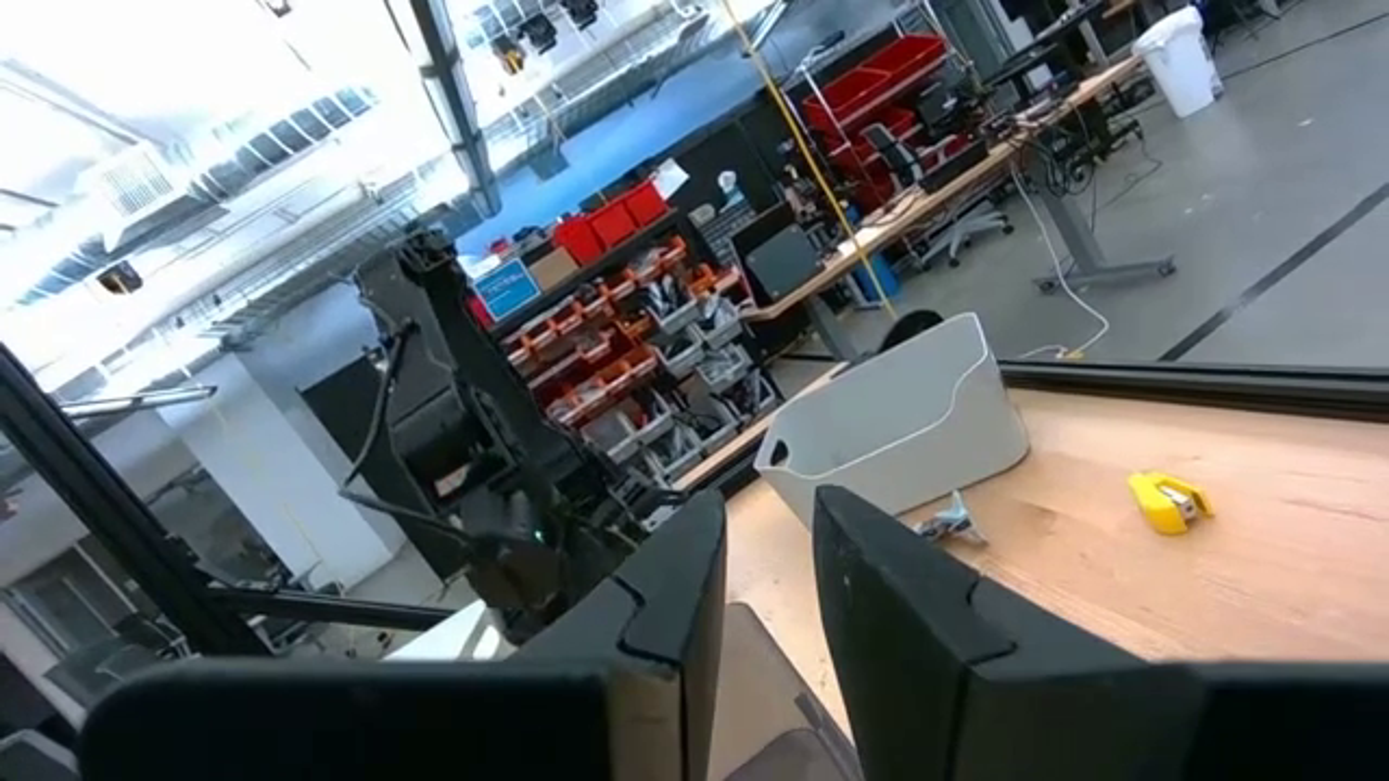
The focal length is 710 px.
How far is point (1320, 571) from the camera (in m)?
0.29
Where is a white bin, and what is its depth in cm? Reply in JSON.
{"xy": [951, 421], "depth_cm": 48.4}
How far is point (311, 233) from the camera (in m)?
4.13
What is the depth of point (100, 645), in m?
3.71
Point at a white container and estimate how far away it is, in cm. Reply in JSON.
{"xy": [1168, 46], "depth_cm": 388.0}
